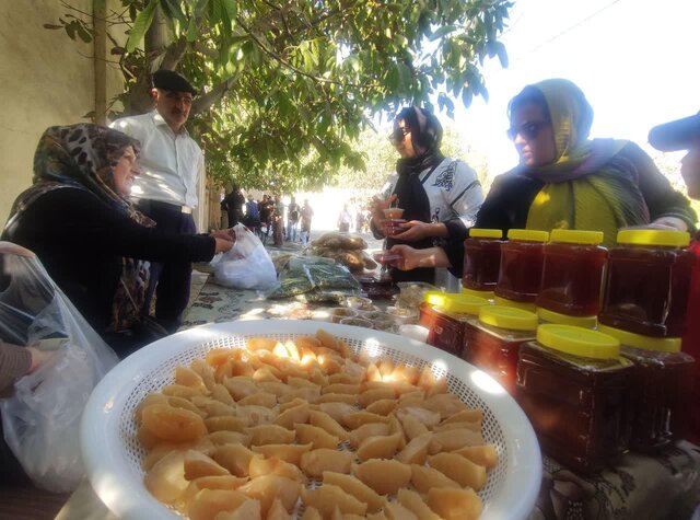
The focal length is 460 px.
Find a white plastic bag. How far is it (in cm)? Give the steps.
Pixel: (245, 264)
Edges: (233, 228), (255, 288)
Size in the image = √((255 - 233)² + (288 - 228)²) = 64 px
Physical size ≈ 26.3 cm
Distance = focal length · physical size / size in the image = 460 · 26.3 / 64 = 189.0 cm
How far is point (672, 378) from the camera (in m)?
0.64
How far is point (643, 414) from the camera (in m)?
0.64
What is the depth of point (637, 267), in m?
0.67
